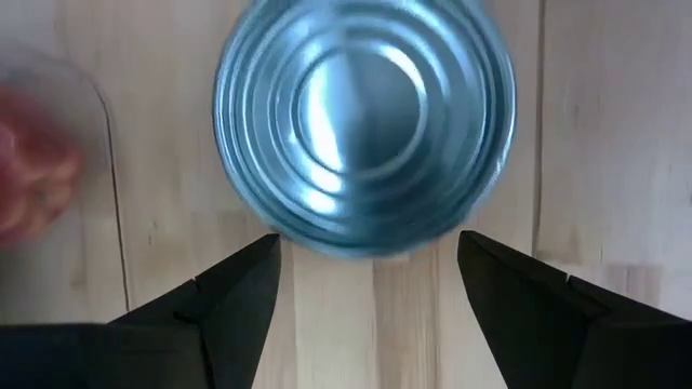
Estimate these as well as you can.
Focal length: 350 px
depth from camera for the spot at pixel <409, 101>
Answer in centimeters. I'd say 8.9 centimeters.
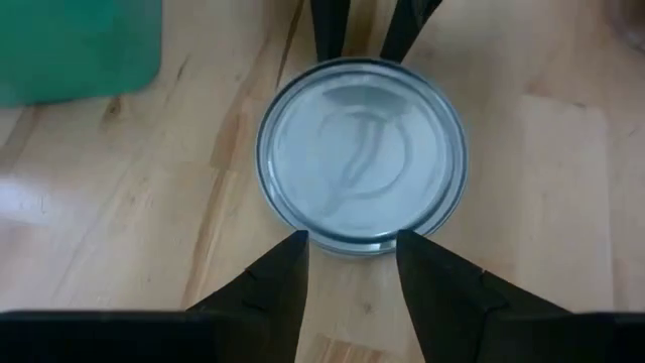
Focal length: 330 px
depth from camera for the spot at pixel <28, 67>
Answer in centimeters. I'd say 14.7 centimeters.
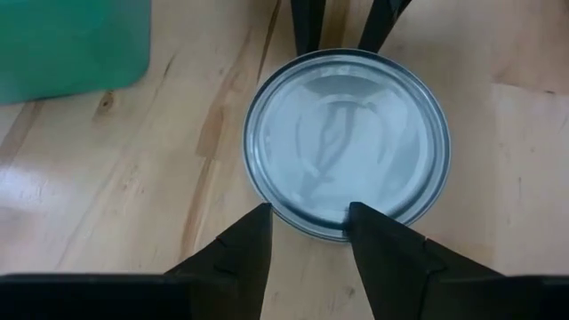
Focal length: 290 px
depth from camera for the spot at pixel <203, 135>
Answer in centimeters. I'd say 15.8 centimeters.
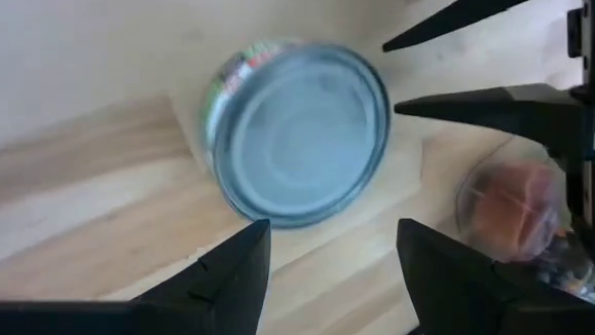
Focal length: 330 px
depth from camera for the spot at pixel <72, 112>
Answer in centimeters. I'd say 12.8 centimeters.
